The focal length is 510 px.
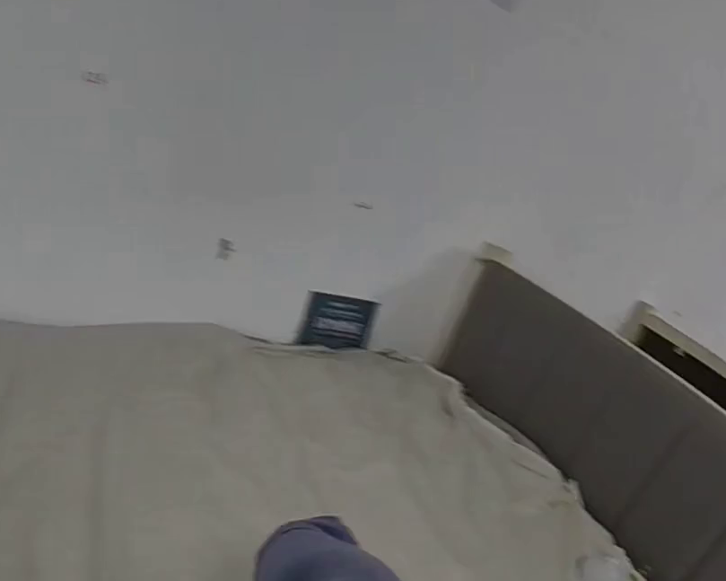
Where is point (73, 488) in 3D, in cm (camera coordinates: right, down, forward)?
(-35.0, 21.6, 51.2)

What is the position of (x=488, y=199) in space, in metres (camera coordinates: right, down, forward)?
(0.308, -0.234, 1.247)

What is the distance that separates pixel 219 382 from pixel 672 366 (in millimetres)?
1525

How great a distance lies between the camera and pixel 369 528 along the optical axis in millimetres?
614

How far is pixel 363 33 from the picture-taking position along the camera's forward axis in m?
0.977

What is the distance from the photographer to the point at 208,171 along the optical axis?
3.175 feet

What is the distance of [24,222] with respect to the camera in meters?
0.841

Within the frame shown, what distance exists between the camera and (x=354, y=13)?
0.952 metres

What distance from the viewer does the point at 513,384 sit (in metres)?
1.007

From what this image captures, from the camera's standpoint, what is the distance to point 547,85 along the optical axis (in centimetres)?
117.9

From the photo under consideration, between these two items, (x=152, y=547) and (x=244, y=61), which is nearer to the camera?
(x=152, y=547)

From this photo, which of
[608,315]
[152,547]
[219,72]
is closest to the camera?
[152,547]

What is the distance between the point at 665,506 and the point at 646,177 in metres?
1.138

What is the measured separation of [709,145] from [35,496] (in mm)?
2024

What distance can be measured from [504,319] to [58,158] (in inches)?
37.84

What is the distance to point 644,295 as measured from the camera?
1.667m

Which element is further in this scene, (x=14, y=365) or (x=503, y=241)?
(x=503, y=241)

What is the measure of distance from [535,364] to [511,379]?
0.219ft

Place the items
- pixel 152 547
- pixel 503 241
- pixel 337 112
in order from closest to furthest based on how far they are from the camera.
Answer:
pixel 152 547
pixel 337 112
pixel 503 241

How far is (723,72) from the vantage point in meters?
1.381

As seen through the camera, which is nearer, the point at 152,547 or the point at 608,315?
the point at 152,547

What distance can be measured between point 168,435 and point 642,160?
1480 millimetres

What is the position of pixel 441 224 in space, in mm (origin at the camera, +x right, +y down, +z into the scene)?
(188, -164, 1226)
